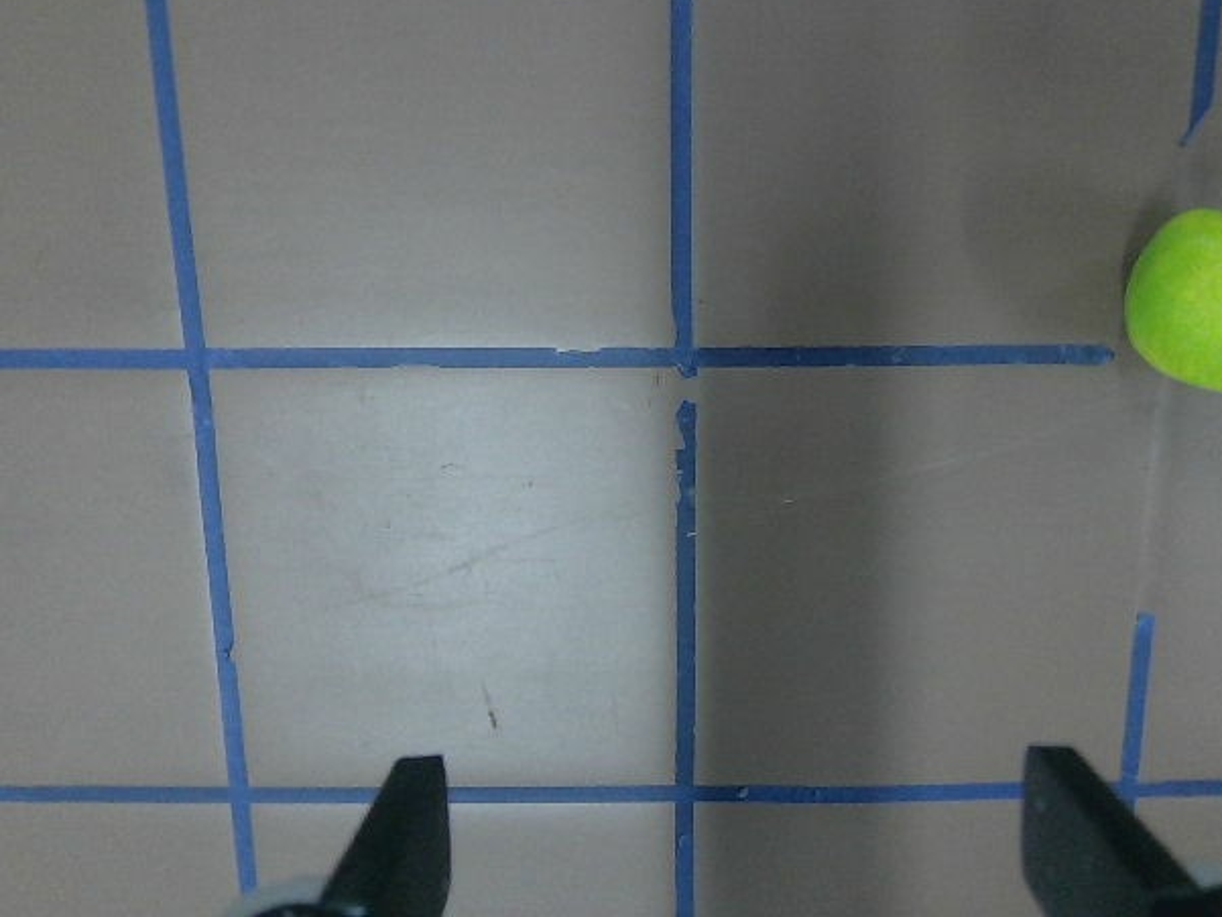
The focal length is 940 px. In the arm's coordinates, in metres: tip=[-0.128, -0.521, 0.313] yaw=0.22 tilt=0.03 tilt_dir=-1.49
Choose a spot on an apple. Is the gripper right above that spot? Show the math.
Apple: pixel (1212, 295)
Spot straight below the gripper: (688, 456)
Gap right in the picture ≈ 0.223 m
Gap up in the picture ≈ 0.074 m
Picture right, in the arm's axes = (cos(yaw), sin(yaw)) = (cos(0.22), sin(0.22)) = (0.976, 0.218)
Picture up, in the arm's axes = (-sin(yaw), cos(yaw)) = (-0.218, 0.976)
Move = gap right · picture right + gap up · picture up = 0.223 · (0.976, 0.218) + 0.074 · (-0.218, 0.976) = (0.202, 0.121) m
Target = tip + move = (-0.128, -0.521) + (0.202, 0.121) = (0.074, -0.400) m
Distance to move = √(0.202² + 0.121²) = 0.235 m
Lined up (within 0.02 m)? 0.235 ≥ 0.02, so no
